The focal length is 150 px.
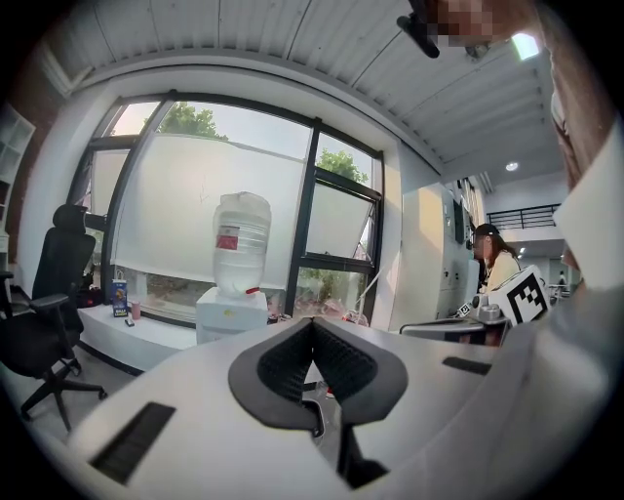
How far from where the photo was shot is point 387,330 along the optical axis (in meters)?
1.225

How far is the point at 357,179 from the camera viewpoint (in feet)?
5.205

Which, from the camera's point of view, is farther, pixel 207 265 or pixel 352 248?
pixel 352 248

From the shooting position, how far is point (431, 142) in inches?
59.00

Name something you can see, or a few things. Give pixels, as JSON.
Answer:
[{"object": "big clear bottle", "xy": [241, 245]}]

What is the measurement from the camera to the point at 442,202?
0.934m

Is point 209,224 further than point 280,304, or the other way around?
point 280,304

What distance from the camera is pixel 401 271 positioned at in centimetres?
123.7

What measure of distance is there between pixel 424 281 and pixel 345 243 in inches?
32.26

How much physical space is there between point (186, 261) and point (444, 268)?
1993 mm

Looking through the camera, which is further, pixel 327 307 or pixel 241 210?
pixel 327 307

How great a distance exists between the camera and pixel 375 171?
5.489ft

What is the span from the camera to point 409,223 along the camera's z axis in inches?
48.51

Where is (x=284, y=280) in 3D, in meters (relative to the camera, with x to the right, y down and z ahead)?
(-0.235, 0.282, 1.236)

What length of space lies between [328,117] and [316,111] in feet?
0.470

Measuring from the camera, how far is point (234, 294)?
1.910 ft

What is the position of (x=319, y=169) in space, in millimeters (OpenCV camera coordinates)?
(74, -749, 1307)

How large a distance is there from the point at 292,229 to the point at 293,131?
1061 mm
